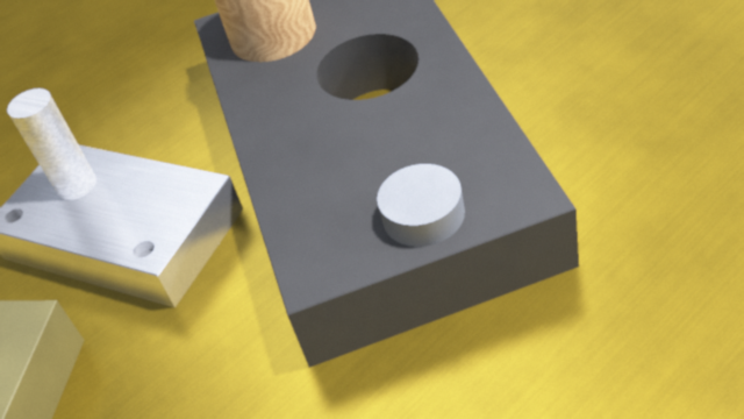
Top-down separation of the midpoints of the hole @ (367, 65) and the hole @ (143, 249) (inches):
5
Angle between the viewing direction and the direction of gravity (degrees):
45
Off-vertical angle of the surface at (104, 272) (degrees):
0
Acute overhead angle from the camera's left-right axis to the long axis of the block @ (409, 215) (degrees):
73
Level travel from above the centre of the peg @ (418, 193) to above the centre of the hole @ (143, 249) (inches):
5
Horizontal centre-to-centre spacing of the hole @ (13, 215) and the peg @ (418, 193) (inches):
8
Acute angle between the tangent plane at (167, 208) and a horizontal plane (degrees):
0
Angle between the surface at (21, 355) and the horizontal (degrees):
0
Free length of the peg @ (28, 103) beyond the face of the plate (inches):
2
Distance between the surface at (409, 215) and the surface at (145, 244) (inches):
5
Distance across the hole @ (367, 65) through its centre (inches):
2
